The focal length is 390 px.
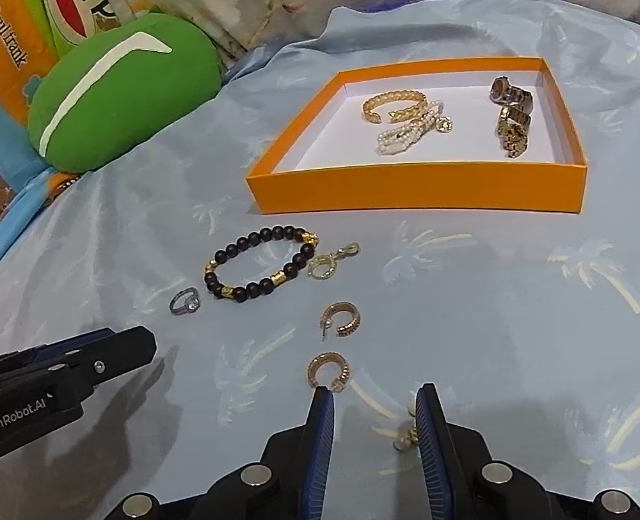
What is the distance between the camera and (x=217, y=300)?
0.734 feet

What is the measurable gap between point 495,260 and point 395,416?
0.093 metres

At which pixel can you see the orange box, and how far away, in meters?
[416,188], 0.217 meters

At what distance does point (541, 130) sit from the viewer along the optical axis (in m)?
0.255

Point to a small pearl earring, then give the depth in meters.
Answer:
(405,438), 0.132 meters

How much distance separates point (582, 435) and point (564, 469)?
1.5cm

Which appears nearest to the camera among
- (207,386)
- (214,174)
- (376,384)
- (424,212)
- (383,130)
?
(376,384)

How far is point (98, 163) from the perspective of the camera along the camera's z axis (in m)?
0.556

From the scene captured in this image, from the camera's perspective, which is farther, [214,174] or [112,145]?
[112,145]

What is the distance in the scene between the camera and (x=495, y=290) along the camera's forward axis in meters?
0.168

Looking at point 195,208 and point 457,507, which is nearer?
point 457,507

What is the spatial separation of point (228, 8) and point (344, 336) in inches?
24.29

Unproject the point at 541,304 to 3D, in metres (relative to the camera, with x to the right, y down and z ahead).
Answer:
(0.097, 0.018, 0.154)

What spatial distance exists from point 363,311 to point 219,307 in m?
0.085

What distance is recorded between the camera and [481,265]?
0.595 ft

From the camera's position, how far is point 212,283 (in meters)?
0.228

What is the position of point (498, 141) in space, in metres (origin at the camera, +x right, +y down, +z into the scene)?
(0.127, -0.090, 0.260)

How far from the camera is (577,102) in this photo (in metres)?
0.272

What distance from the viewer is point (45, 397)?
10.2 centimetres
